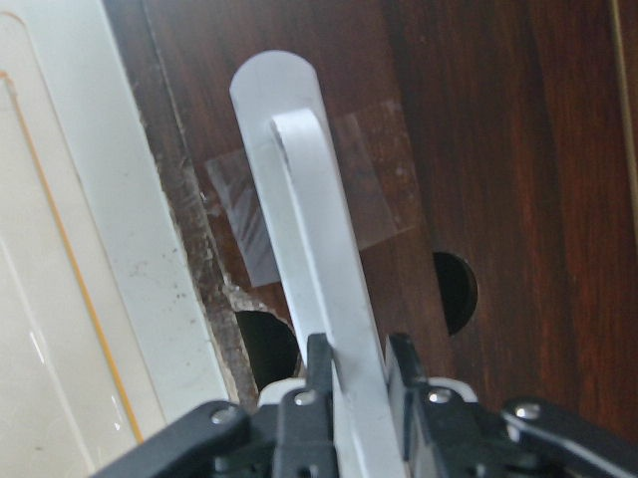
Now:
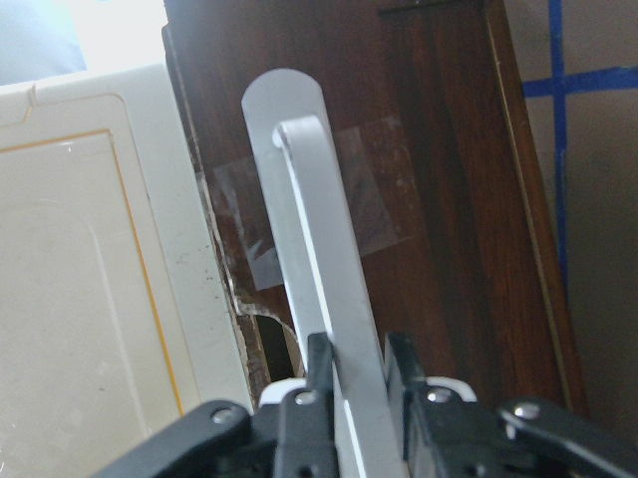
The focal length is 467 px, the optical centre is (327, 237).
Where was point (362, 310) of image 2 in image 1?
moved
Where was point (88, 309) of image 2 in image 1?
[5, 345]
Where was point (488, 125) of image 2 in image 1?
[588, 59]
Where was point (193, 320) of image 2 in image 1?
[161, 353]
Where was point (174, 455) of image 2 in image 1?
on the gripper
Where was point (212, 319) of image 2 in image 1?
[188, 351]
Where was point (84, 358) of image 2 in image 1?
[8, 410]
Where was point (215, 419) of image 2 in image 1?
on the gripper
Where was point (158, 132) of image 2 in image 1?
[85, 77]
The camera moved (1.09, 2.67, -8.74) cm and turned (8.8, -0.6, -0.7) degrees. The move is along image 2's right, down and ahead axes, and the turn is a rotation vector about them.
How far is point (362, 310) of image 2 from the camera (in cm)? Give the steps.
Match in image 1: it moved, so can't triangulate
Depth ≈ 14.4 cm
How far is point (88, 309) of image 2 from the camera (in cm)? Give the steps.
Match in image 1: (5, 345)
Lens distortion: small
Without the rotation = (5, 345) rotated by (-8.8, 0.6, 0.7) degrees = (-5, 419)
Shift in y = 419 − 309 = 110 px
Pixels from centre = 419 − 237 = 182 px
Depth = (focal length × move down − pixels from centre × move ahead) / shift = (467 × 2.67 − 182 × (-8.74)) / 110 = (1246.89 − (-1590.68)) / 110 = 2837.57 / 110 = 25.8 cm
